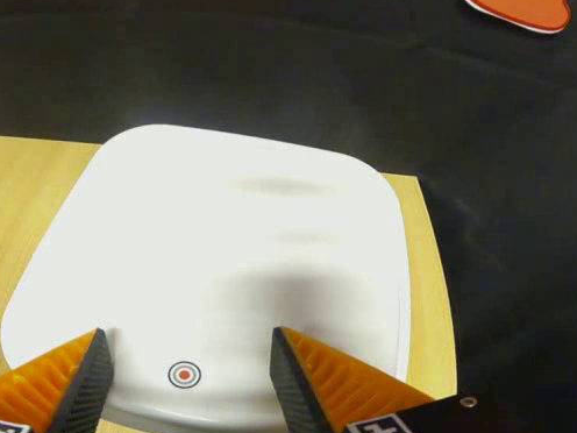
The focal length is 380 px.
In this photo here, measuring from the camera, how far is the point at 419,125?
1.527ft

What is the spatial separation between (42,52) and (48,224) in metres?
0.272

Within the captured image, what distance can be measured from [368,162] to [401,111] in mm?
134

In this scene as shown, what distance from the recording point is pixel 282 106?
0.441 metres

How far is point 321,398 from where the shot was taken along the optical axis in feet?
0.339

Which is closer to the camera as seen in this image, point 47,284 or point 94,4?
point 47,284

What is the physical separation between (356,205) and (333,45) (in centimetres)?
21.1

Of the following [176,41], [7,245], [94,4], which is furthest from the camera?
[7,245]

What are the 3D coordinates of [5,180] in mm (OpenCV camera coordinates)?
(-447, -57, 472)

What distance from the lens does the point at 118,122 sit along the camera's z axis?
481mm

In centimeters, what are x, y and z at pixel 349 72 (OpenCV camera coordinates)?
(7.5, -17.3, 38.2)

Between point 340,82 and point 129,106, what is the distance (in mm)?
275

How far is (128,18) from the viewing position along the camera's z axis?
0.300 meters

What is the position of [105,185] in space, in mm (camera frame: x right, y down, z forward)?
(-110, -20, 207)

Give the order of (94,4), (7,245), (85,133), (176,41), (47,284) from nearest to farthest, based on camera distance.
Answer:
(47,284), (94,4), (176,41), (7,245), (85,133)

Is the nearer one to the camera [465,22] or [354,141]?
[465,22]

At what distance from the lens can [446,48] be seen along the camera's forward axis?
0.335m

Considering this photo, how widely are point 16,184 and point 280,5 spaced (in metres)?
0.490

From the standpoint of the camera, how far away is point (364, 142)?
511 mm

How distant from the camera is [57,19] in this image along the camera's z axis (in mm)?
286

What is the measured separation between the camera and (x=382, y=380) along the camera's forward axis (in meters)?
0.114

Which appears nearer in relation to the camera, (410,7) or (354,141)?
(410,7)

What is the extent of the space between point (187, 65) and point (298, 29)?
0.135 metres
